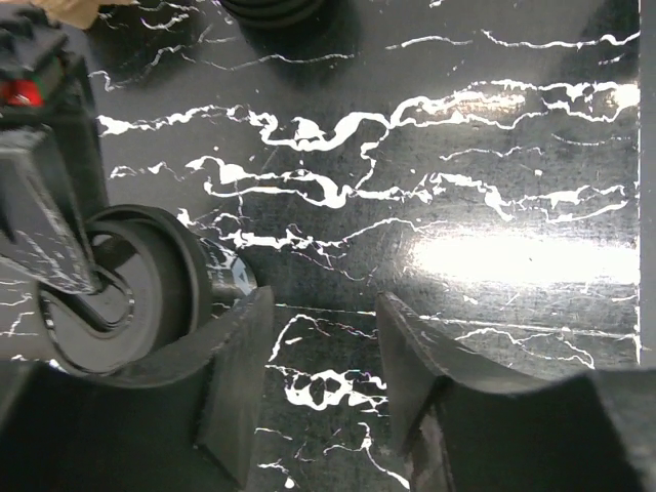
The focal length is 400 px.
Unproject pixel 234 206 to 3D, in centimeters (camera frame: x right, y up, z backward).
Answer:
(-6.7, 3.0, -28.1)

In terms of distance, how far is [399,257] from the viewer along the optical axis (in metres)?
0.253

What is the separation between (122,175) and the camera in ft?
0.997

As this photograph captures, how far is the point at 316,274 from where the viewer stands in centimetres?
26.4

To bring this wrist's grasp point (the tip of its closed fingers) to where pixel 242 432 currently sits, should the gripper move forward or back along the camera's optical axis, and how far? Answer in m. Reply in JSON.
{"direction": "back", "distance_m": 0.044}

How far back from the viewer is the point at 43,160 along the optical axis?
0.130m

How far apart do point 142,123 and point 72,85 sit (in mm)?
154

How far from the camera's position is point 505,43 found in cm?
25.0

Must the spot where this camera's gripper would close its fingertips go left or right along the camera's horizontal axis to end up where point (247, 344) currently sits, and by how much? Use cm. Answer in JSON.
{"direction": "left", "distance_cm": 2.1}

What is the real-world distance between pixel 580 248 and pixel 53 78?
10.53 inches

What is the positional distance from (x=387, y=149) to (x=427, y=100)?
40 millimetres

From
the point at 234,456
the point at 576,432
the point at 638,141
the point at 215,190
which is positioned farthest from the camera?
the point at 215,190

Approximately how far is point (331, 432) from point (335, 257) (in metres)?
0.111

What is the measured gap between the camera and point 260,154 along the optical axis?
0.280m

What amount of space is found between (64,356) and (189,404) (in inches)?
5.83

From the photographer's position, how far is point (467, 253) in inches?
9.62

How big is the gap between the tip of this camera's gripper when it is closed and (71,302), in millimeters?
117

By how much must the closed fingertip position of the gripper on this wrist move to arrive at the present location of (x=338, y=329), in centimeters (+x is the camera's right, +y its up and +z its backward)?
(0.8, -3.2, -10.8)

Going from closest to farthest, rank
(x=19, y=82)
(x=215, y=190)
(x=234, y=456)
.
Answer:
(x=234, y=456) < (x=19, y=82) < (x=215, y=190)

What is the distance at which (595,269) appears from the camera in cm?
22.8

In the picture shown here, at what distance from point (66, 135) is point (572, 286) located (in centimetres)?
27.2

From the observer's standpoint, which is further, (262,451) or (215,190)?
(215,190)

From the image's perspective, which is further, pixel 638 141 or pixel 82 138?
pixel 638 141

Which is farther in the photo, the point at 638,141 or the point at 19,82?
the point at 638,141

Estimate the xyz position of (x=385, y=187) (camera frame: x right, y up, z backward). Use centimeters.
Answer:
(3.6, 4.1, -25.9)

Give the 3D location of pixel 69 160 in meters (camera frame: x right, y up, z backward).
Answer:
(-0.118, 0.040, -0.179)

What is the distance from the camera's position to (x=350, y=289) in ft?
0.847
